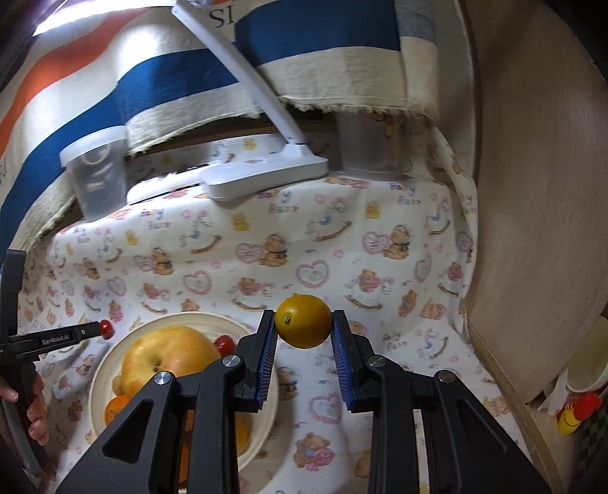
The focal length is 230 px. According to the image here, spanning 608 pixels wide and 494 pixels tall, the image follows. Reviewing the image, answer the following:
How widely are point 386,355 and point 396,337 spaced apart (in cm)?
2.6

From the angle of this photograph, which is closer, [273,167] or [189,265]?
[273,167]

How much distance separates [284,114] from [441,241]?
228mm

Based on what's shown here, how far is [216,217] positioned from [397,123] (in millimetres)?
203

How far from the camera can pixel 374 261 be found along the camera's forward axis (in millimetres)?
241

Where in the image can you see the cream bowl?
(100, 383)

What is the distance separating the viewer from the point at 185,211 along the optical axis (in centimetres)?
20.8

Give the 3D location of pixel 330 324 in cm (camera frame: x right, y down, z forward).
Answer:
(1.2, 3.3, 11.0)

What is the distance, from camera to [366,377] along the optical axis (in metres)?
0.072

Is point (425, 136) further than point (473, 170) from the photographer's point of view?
Yes

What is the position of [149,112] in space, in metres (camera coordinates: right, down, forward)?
(-0.175, -0.162, 0.182)

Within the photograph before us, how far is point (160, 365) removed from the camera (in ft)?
0.392

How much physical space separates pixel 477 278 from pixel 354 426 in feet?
0.695

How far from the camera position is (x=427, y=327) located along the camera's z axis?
265 millimetres

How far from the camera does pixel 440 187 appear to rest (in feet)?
0.745

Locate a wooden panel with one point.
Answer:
(532,190)

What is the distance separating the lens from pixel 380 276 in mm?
241

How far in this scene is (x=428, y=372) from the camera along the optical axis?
0.206m

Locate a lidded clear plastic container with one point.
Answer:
(97, 177)

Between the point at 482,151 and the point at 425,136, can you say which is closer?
the point at 482,151

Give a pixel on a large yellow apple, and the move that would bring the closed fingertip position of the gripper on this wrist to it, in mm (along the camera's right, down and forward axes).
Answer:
[167, 358], offset (-90, 30, -7)

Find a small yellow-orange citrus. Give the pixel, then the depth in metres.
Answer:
(303, 322), 0.103 metres
